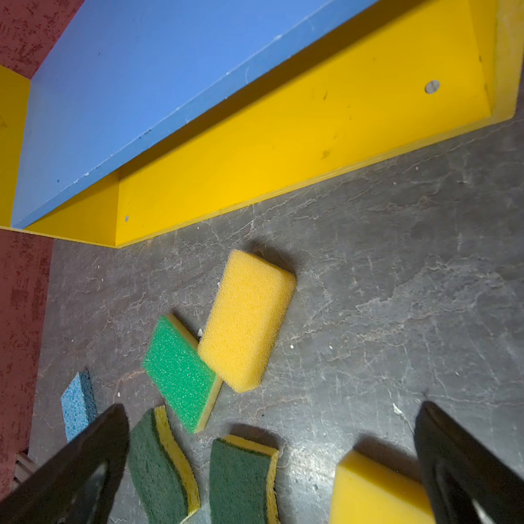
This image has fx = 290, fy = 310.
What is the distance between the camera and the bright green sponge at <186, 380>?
31.9 cm
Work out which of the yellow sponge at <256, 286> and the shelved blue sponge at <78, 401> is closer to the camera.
the yellow sponge
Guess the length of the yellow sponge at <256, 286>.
11.3 cm
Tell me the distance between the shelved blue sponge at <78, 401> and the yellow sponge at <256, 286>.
39.6 cm
